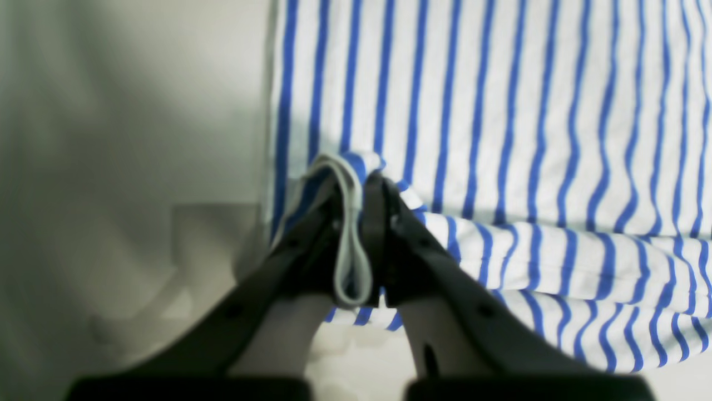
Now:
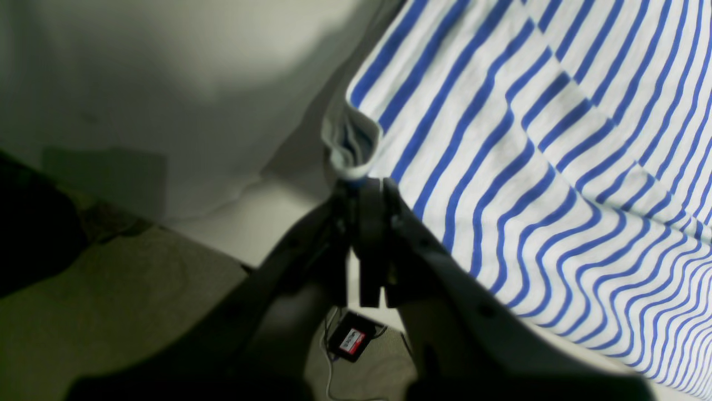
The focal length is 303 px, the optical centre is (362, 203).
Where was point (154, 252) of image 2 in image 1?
hidden
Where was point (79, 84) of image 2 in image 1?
out of view
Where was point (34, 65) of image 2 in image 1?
out of view
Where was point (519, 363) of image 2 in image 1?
on the gripper
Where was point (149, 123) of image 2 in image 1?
out of view
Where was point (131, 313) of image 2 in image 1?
out of view
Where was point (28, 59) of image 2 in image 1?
out of view
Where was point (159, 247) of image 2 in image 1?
hidden
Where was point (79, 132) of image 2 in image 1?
out of view
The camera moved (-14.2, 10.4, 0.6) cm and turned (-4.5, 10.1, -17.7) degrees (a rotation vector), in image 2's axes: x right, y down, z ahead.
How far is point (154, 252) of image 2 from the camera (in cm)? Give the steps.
Same point in image 1: hidden, so can't triangulate
Depth ≈ 83.3 cm
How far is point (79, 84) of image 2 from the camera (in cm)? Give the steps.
Same point in image 1: out of view, so can't triangulate
Depth ≈ 13.1 cm
